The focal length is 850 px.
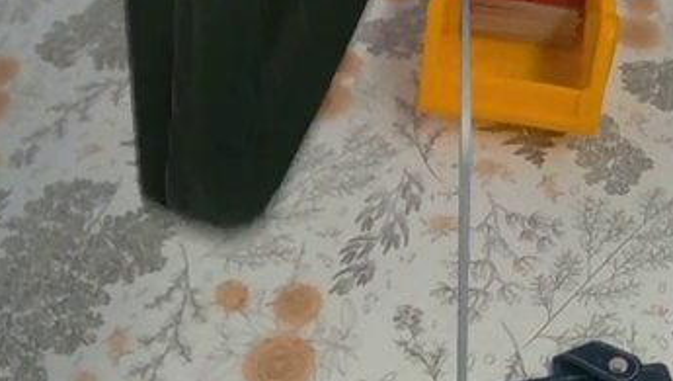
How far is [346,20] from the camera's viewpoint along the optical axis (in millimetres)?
97

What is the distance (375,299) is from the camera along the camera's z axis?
1.628ft

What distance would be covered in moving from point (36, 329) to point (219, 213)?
455 mm

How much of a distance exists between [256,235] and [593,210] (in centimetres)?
21.5

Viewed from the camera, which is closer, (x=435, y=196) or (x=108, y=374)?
(x=108, y=374)

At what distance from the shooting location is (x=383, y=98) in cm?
61.1

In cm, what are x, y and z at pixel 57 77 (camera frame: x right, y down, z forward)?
(-19.9, -8.1, 64.5)

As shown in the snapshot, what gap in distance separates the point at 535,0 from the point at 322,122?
19.0 centimetres

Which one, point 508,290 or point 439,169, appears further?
point 439,169

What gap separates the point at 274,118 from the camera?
83 mm

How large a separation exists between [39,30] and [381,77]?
266mm

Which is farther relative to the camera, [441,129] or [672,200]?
[441,129]

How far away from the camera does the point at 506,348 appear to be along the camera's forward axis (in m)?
0.468

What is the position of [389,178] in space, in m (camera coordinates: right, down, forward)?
(0.036, -0.008, 0.559)

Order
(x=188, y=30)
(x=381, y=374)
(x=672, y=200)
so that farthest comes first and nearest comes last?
(x=672, y=200)
(x=381, y=374)
(x=188, y=30)

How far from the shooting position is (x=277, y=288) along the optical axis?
1.664 ft

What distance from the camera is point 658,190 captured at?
1.762ft

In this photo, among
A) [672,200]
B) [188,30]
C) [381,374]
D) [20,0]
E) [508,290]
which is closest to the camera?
[188,30]

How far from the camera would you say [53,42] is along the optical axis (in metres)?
0.672

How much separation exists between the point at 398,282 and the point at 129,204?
18.2 centimetres

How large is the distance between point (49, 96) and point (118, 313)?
20.3 centimetres

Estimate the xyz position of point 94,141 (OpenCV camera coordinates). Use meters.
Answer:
(-0.161, -0.032, 0.599)

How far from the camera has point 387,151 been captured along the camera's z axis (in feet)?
1.888
